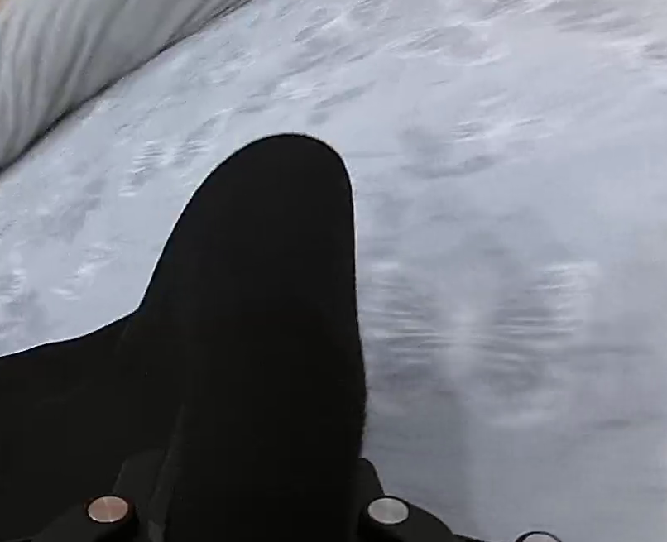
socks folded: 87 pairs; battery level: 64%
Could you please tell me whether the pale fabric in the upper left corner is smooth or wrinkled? Wrinkled, with visible folds
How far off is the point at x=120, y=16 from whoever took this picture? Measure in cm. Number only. 72.0
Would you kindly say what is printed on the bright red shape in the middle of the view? That shape is black, not red
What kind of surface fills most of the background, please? A pale, patterned, cloth-like surface
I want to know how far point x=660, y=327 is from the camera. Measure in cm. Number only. 14.9
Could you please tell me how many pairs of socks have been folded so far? 87 pairs
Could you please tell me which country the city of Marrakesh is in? Marrakesh is in Morocco.
